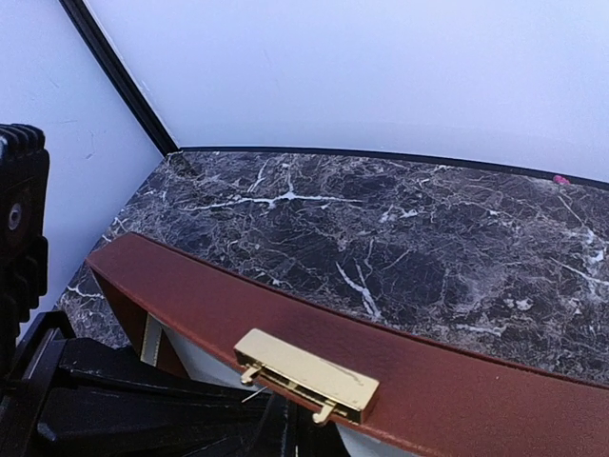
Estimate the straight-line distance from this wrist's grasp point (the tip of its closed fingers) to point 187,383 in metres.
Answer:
0.037

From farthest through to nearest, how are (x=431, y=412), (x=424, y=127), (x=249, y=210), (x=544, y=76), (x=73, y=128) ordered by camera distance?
(x=73, y=128) > (x=249, y=210) > (x=424, y=127) > (x=544, y=76) > (x=431, y=412)

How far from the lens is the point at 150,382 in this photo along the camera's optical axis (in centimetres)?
9.2

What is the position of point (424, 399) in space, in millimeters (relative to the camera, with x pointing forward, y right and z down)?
(67, 31, 41)

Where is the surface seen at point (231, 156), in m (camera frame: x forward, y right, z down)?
(0.547, -0.110, -0.125)

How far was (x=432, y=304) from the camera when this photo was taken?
0.276m

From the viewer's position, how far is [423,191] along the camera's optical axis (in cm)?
36.1

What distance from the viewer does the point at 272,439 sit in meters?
0.063

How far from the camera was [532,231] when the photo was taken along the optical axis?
277 millimetres

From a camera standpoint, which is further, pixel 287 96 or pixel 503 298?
pixel 287 96

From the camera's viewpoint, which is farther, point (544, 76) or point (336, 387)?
point (544, 76)

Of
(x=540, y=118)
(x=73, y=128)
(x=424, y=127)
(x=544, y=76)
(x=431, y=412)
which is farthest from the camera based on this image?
(x=73, y=128)

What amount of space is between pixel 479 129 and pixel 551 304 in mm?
225

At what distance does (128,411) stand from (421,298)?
0.264 metres

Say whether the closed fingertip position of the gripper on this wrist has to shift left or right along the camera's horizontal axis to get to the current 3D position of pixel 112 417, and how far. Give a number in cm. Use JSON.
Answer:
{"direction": "left", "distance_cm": 5.4}

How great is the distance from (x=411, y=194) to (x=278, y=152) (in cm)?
23.0

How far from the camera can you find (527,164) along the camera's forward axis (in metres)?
0.341

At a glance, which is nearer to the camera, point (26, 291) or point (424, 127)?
point (26, 291)

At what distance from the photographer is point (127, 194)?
2.091ft

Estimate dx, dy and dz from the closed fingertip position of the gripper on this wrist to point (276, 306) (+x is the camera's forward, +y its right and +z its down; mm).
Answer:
(8, -6, -28)

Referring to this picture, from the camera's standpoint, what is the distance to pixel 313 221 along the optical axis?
38.9 centimetres

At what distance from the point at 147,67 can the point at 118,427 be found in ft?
2.034

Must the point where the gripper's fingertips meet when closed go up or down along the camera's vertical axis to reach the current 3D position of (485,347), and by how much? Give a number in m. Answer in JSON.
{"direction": "down", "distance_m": 0.048}

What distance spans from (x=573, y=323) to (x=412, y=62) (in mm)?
317

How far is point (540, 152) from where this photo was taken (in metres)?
0.320

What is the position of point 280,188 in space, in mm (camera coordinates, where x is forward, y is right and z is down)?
(449, -21, -55)
